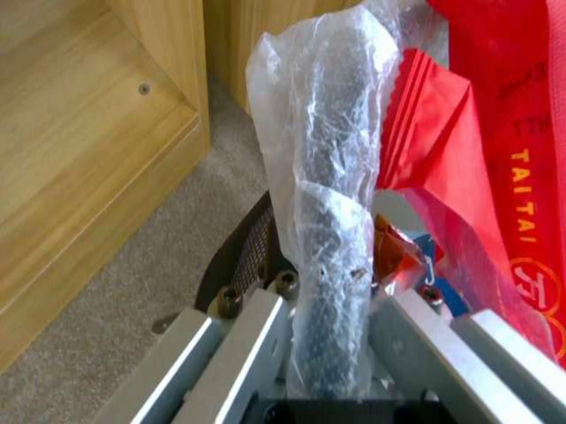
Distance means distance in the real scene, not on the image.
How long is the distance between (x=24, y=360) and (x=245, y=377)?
43.8 centimetres

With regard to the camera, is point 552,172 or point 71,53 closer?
point 552,172

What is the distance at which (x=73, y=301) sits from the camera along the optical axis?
1.258 feet

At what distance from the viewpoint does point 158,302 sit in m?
0.404

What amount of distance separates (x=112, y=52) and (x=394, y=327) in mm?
455

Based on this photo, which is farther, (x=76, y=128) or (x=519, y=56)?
(x=76, y=128)

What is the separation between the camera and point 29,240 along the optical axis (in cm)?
31.2

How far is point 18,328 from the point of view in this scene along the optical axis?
32.6 centimetres

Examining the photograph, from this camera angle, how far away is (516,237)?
0.393 feet

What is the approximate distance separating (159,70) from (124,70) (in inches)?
1.80

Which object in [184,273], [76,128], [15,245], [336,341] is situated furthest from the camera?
[184,273]

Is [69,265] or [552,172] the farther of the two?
[69,265]

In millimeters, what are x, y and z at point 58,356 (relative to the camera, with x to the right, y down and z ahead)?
(-286, 138, 363)

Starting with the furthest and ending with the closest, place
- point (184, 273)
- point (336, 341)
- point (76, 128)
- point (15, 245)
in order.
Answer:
point (184, 273) > point (76, 128) > point (15, 245) > point (336, 341)

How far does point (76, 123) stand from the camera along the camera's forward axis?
0.359 m

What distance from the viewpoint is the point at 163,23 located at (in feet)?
1.089

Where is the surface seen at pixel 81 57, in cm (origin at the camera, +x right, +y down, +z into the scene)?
(-27.3, -16.0, 38.6)

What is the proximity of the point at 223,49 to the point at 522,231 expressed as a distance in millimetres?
441

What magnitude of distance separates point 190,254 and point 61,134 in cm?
19.7

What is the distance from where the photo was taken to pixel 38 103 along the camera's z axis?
358 mm

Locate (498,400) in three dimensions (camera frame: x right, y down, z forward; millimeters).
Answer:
(47, 30, 61)

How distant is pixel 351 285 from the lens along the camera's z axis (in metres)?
0.093
